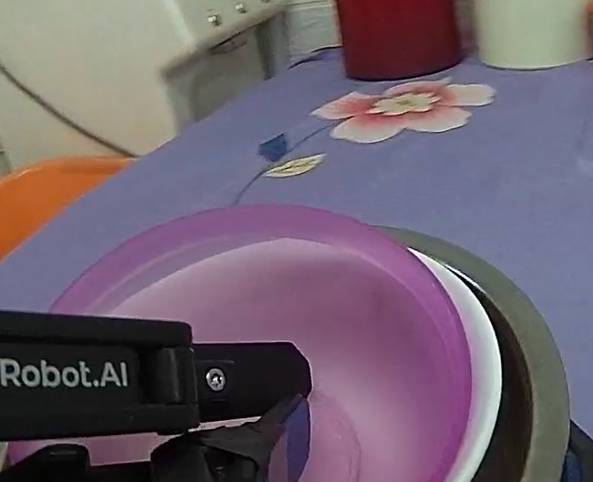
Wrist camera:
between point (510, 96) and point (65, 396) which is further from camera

Point (510, 96)

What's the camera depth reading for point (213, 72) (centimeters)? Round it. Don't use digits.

Eighty-five centimetres

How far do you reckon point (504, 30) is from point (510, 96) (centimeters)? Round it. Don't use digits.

Eleven centimetres

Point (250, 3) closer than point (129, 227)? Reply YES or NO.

NO

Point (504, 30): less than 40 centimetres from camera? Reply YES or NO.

NO

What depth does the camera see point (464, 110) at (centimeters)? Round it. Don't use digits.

Fifty-four centimetres

